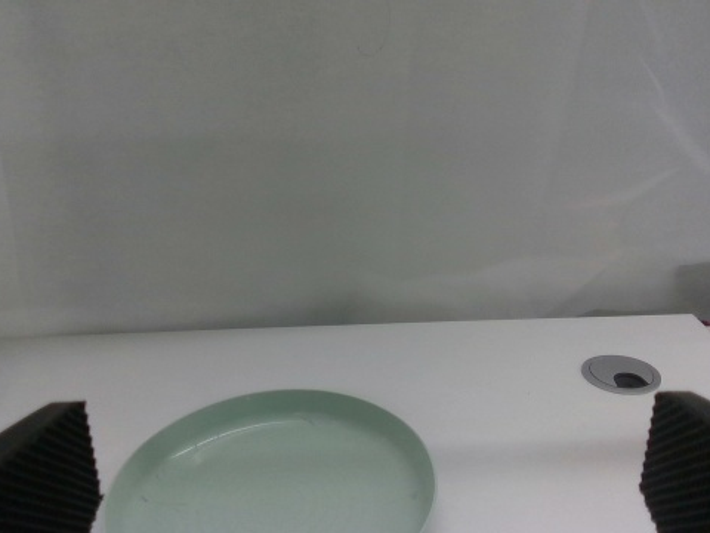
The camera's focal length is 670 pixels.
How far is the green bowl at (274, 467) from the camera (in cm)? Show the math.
Physical size ≈ 18.3 cm
Opposite edges: (127, 461), (429, 461)
Size in pixels = 429 - 127 = 302 px
Distance = focal length × physical size / size in pixels = 670 × 18.3 / 302 = 40.6 cm
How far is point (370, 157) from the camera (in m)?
0.570
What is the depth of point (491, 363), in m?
0.538
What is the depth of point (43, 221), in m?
0.574
